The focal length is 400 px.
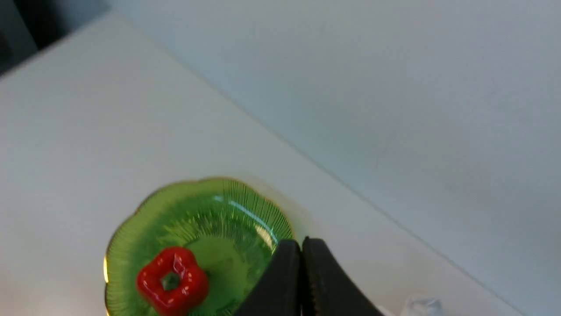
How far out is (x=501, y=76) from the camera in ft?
1.02

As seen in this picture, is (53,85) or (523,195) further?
(53,85)

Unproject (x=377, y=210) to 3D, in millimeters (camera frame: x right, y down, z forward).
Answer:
(140, 70, 571)

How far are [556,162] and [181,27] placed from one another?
47.7 cm

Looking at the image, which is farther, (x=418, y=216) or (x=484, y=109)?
(x=418, y=216)

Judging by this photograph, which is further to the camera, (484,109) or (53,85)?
(53,85)

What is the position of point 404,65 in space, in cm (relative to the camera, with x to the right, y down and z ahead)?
(11.2, -8.7, 36.0)

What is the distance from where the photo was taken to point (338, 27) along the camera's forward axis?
1.241ft

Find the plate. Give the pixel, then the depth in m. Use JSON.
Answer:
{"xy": [236, 206], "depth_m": 0.520}

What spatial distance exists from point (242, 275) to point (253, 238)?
48mm

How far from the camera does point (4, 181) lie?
1.647 ft

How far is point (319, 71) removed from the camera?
437mm

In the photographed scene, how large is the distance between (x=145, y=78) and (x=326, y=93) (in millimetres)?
308

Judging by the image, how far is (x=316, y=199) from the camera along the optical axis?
22.30 inches

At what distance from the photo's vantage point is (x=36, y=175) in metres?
0.51

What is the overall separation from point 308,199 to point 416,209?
14.6cm

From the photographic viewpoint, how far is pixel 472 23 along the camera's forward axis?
0.30 metres

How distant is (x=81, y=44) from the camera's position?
0.62 metres
